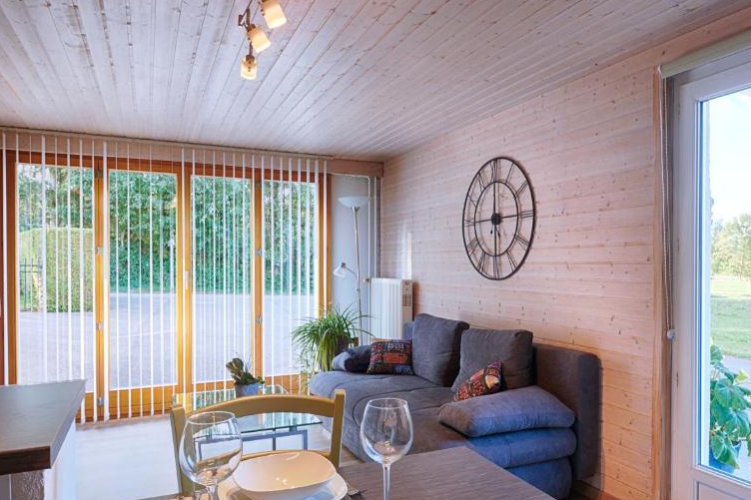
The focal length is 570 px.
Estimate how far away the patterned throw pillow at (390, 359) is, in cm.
471.1
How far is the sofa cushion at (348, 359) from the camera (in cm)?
480.9
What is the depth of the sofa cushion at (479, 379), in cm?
347.9
